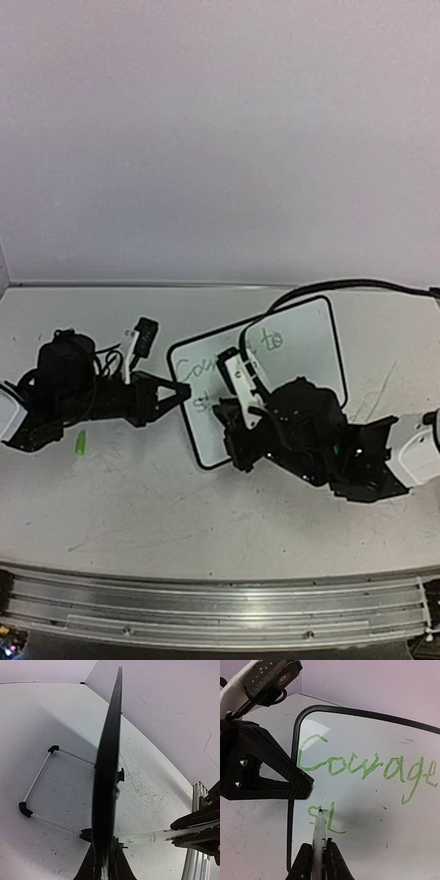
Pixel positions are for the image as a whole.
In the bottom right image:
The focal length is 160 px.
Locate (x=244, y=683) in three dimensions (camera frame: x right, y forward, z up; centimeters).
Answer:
(-6.9, 10.4, 7.3)

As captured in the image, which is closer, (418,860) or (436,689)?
(418,860)

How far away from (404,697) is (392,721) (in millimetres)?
455

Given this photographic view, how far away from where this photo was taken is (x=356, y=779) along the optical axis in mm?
136

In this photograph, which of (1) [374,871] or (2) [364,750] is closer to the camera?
(2) [364,750]

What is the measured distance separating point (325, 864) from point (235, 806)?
0.856 feet

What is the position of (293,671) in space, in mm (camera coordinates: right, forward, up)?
(-32, 121, 89)

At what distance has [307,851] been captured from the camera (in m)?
0.080

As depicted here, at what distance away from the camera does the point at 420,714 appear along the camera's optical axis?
465 millimetres

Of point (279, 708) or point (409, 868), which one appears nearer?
point (409, 868)

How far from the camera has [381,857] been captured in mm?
151

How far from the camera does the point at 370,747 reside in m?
0.129

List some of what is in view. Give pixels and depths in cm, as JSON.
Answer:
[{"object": "whiteboard", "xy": [395, 843], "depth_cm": 14.5}, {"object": "green marker", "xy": [320, 829], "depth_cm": 10.9}]

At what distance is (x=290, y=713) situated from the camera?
0.539 m

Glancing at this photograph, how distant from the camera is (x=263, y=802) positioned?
27.7 centimetres

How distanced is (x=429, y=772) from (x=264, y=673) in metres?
0.165

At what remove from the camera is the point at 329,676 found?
597 mm

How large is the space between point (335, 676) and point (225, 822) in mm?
633
